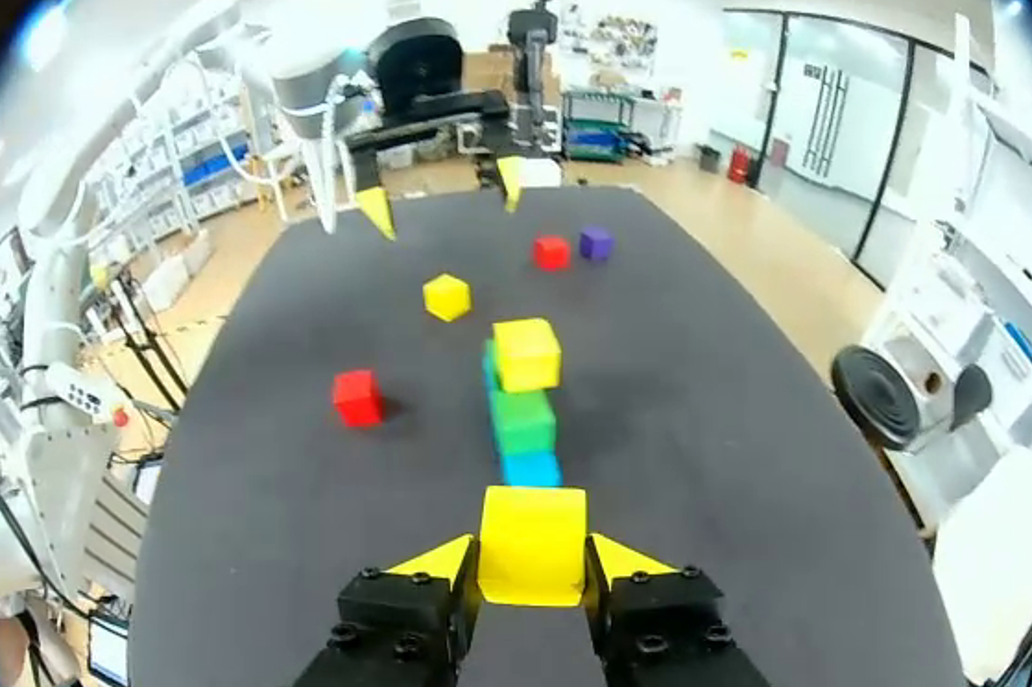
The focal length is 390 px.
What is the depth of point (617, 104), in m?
3.29
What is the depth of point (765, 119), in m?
3.02
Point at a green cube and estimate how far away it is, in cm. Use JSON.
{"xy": [523, 416], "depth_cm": 22.2}
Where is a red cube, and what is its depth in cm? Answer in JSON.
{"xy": [355, 388], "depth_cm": 27.0}
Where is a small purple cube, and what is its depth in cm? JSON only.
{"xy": [597, 244], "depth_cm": 44.9}
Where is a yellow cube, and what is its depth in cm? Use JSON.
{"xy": [527, 348], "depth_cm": 21.8}
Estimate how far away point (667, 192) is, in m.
2.98
